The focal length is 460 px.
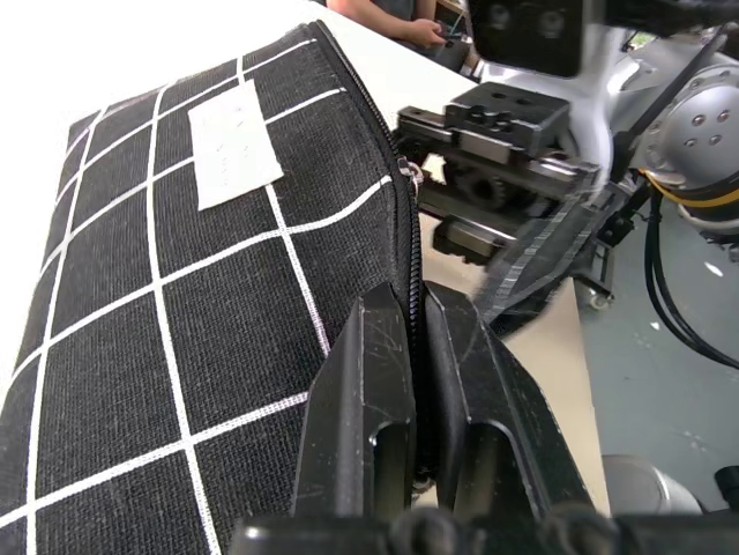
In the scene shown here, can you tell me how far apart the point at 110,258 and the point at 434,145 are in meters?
0.115

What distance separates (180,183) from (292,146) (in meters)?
0.043

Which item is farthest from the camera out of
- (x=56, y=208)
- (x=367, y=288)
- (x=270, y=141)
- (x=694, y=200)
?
(x=694, y=200)

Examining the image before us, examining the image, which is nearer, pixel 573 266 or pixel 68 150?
pixel 573 266

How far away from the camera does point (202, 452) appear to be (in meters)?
0.103

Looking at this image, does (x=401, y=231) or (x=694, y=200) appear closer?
(x=401, y=231)

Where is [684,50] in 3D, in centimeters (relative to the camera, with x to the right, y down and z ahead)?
(13.7, -9.8, 19.7)

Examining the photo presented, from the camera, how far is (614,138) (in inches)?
7.58

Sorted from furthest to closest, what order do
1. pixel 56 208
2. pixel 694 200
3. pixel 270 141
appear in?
pixel 694 200
pixel 56 208
pixel 270 141

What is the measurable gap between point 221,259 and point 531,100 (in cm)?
11.0

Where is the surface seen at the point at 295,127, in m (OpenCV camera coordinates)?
(-0.025, -0.048, 0.150)

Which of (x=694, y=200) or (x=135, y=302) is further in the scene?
(x=694, y=200)

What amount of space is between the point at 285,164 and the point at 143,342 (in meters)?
0.065

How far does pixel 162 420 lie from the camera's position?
0.109 metres

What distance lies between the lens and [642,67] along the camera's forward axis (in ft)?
0.649

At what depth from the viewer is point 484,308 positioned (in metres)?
0.114

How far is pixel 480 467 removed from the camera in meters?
0.060

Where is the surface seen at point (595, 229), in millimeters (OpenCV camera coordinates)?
(69, -14, 138)

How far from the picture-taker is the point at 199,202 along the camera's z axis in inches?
5.75

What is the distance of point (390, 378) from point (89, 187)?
175mm

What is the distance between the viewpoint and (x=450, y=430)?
0.063 m

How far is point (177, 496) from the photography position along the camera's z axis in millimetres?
99

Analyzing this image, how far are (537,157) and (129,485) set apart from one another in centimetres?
14.3
